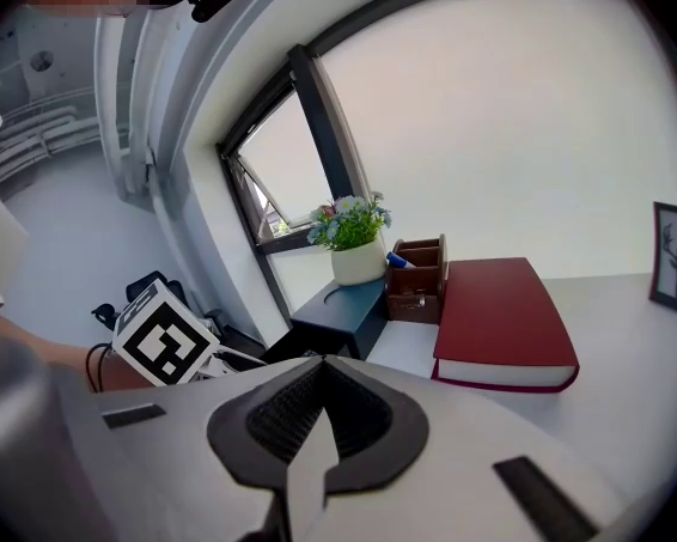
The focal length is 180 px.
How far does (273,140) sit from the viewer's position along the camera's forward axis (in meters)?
0.923

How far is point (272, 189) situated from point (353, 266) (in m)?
1.125

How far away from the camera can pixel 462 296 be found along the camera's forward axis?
0.266 metres

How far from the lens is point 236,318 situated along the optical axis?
5.300 ft

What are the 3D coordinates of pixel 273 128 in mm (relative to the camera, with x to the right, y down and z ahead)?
(-374, -850, 869)

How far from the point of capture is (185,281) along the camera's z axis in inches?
54.67

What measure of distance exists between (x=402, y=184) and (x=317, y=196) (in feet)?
1.790

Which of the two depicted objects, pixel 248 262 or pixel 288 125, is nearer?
pixel 288 125

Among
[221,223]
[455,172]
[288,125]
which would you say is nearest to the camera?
[455,172]

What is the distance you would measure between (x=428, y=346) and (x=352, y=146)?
0.767 meters

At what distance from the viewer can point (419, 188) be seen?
63.6 centimetres

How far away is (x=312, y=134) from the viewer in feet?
2.192

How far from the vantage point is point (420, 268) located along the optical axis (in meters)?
0.318

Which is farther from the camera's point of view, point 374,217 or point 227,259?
point 227,259

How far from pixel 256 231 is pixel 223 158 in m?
0.619

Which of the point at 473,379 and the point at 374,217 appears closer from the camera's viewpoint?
the point at 473,379

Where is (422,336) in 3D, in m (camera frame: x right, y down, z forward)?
(0.143, 0.110, 0.284)

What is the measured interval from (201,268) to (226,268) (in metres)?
0.724

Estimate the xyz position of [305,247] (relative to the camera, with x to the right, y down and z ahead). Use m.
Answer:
(-0.193, -0.142, 1.051)

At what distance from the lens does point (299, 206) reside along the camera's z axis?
3.807 ft

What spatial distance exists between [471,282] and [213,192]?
4.811 feet

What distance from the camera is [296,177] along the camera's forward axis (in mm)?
1021

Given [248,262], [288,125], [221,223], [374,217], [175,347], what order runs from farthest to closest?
[248,262] > [221,223] > [288,125] > [374,217] > [175,347]
